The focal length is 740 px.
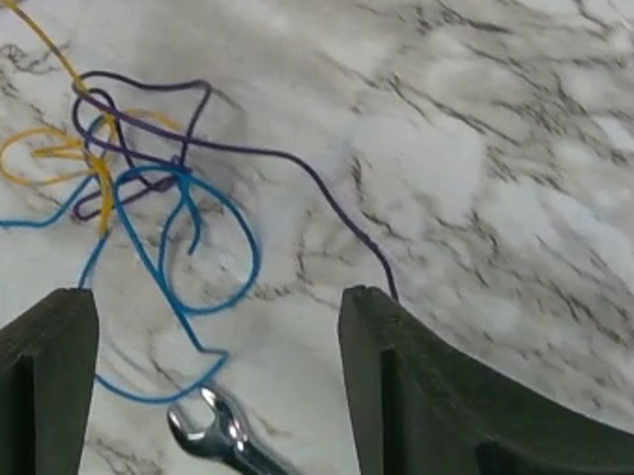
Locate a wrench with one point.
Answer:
(270, 474)

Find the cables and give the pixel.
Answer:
[120, 193]

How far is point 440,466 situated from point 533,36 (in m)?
0.173

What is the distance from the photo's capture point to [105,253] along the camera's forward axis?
25.2 centimetres

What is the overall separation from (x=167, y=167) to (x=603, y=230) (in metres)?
0.138

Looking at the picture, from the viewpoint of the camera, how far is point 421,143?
0.755 ft

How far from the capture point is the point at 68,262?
0.254 metres

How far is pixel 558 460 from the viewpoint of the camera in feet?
0.212

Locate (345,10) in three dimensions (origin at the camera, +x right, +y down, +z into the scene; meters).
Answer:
(0.009, -0.071, 0.229)

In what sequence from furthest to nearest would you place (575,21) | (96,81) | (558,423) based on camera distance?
(96,81) > (575,21) > (558,423)

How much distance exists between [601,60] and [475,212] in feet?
0.185

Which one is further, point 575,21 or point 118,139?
point 118,139

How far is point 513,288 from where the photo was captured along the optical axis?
0.758 ft

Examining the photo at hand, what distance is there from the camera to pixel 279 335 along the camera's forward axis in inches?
9.63

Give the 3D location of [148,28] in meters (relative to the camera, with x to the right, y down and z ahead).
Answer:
(-0.057, -0.070, 0.240)

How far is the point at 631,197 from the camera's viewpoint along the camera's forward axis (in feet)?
0.730

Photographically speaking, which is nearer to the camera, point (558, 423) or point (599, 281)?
point (558, 423)

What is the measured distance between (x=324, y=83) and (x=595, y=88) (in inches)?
3.15

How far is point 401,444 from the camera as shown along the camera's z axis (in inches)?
3.89
